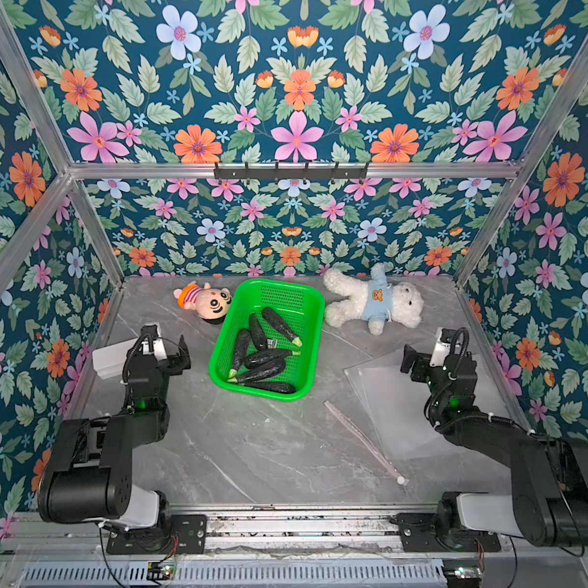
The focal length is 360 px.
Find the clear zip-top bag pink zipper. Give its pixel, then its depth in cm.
(374, 449), 86.1 cm
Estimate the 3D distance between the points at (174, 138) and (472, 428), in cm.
90.9
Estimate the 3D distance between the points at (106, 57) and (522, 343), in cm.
123.1
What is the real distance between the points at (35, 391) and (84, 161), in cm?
59.5
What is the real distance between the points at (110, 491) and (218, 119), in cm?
80.3
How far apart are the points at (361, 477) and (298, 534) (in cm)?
18.6
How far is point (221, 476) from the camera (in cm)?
82.9
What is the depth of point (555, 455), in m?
0.49
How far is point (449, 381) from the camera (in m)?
0.69
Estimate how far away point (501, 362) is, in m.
1.07
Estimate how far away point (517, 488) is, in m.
0.47
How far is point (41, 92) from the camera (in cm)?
81.5
